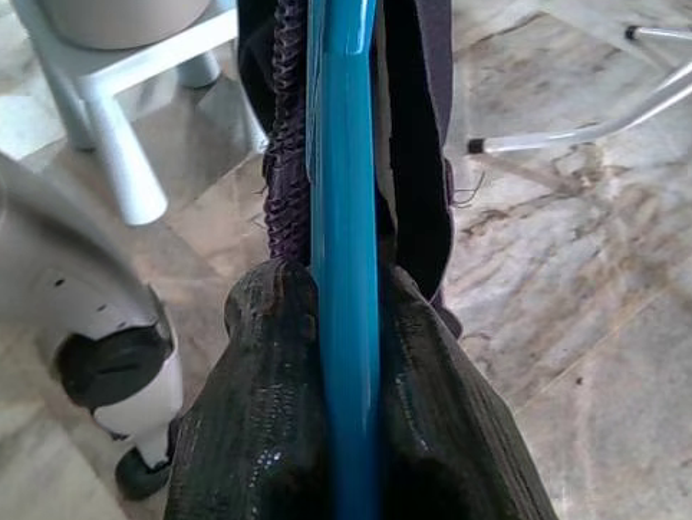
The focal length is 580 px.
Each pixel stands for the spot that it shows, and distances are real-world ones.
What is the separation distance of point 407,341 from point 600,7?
149.9 centimetres

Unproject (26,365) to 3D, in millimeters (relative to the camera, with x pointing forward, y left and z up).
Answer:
(864, 489, -162)

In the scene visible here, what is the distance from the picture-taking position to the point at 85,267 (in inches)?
14.30

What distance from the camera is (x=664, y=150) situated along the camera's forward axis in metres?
1.080

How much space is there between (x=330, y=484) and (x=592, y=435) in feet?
2.720

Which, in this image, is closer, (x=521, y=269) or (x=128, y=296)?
(x=128, y=296)

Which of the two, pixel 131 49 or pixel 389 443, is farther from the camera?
pixel 131 49

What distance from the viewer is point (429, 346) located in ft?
0.221

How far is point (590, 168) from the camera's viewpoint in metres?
1.056

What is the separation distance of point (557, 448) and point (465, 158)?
53.0 centimetres

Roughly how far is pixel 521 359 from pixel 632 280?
23.3 centimetres

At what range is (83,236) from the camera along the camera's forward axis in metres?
0.362

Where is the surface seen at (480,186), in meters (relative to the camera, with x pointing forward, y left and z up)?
(1.040, -0.235, 0.129)

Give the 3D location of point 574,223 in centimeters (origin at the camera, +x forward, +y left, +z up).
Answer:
(98.9, -38.1, 6.0)

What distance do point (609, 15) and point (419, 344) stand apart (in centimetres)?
147.9

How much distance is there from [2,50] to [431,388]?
5.008ft

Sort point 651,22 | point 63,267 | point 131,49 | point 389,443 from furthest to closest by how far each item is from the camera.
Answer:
1. point 651,22
2. point 131,49
3. point 63,267
4. point 389,443

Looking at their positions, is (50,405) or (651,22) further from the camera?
(651,22)

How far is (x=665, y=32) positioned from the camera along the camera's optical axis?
4.172 feet

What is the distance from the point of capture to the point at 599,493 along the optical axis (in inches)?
29.39

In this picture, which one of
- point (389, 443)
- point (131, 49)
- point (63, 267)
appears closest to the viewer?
point (389, 443)

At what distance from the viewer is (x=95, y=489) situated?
752mm

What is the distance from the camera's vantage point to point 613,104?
1151 millimetres
